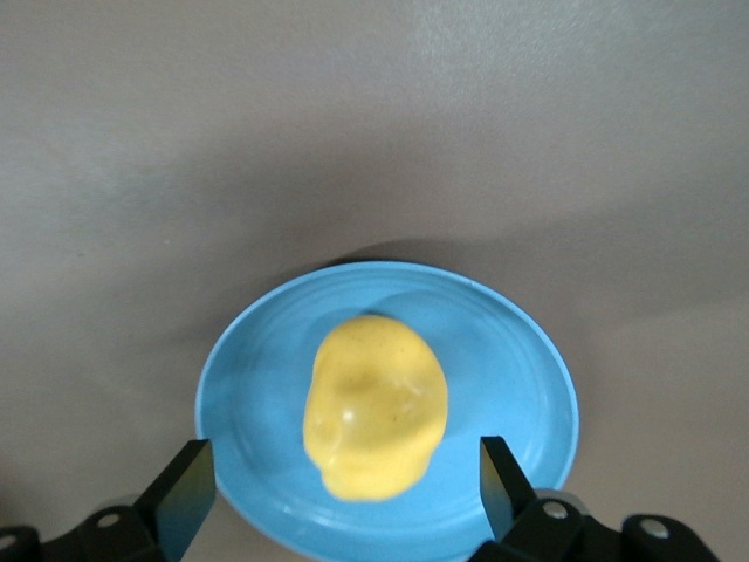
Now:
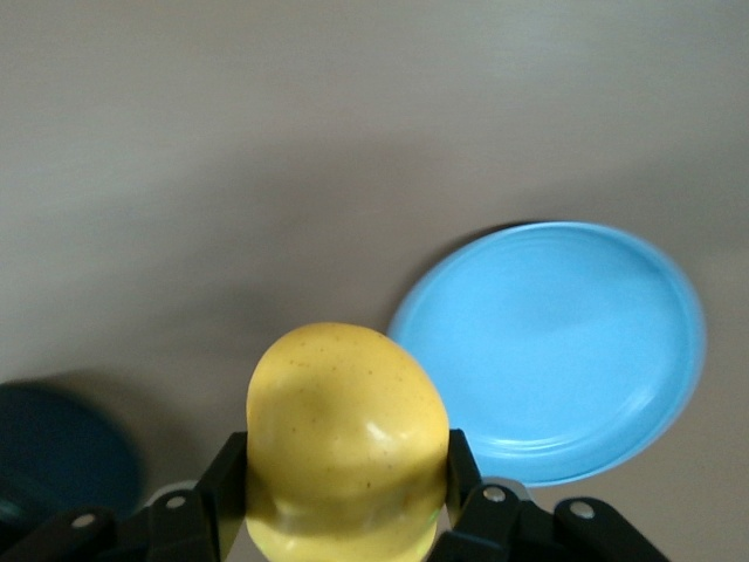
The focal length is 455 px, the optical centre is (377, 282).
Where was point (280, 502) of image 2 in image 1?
moved
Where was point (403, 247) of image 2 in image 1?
[216, 286]
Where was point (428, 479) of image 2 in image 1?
moved
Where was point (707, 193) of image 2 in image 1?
[582, 225]
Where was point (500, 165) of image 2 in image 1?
[320, 189]
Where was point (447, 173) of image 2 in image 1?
[256, 198]
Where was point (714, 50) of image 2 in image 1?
[573, 47]
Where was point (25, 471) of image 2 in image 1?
out of view
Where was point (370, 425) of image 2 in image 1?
moved
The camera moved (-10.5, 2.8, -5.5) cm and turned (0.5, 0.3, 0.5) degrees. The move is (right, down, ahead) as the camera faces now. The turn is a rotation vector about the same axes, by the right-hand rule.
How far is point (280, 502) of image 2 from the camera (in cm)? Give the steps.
Same point in image 1: it moved, so can't triangulate
Estimated depth: about 12.9 cm
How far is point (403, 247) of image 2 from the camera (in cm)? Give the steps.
Same point in image 1: (216, 286)
Lens distortion: small
Corrected for the turn = (216, 286) rotated by (-0.5, -0.3, -0.5) degrees = (213, 291)
Disparity in x = 213 - 403 = -190 px
Pixels from centre = 213 - 377 = -164 px
Depth = (focal length * move right - pixels from centre * move ahead) / disparity = (455 * (-10.5) - (-164) * (-5.5)) / (-190) = (-4777.5 - 902) / (-190) = -5679.5 / (-190) = 29.9 cm
